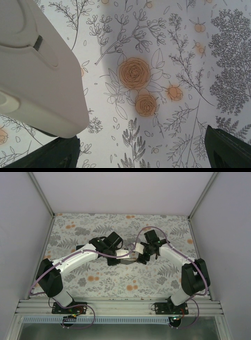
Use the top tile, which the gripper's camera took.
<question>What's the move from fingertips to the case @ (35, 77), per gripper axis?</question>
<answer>Left by 5.1 cm / up by 4.5 cm / back by 0.9 cm.</answer>
